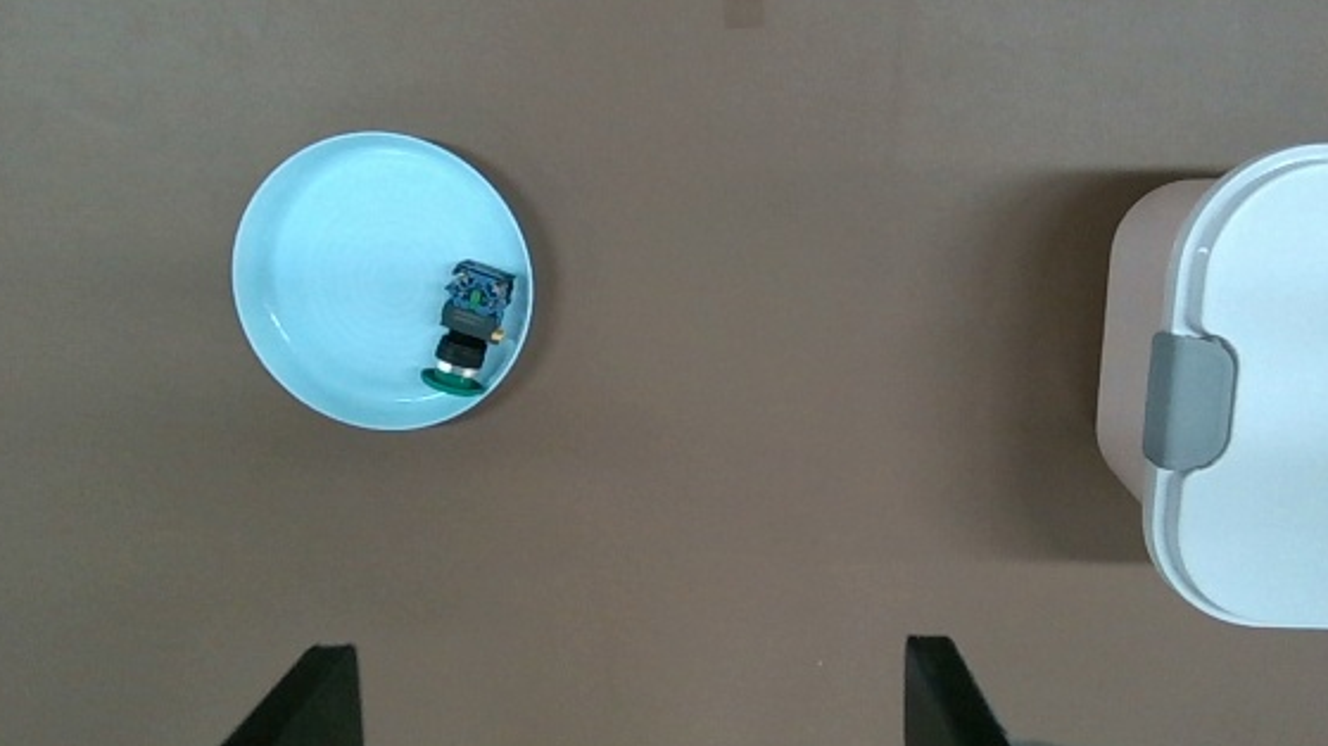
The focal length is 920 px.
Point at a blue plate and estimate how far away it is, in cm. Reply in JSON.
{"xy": [333, 298], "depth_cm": 57.9}
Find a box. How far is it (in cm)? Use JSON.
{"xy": [1319, 416], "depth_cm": 43.4}
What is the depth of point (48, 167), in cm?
57.2
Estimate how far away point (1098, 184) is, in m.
0.56
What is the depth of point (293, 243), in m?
0.57
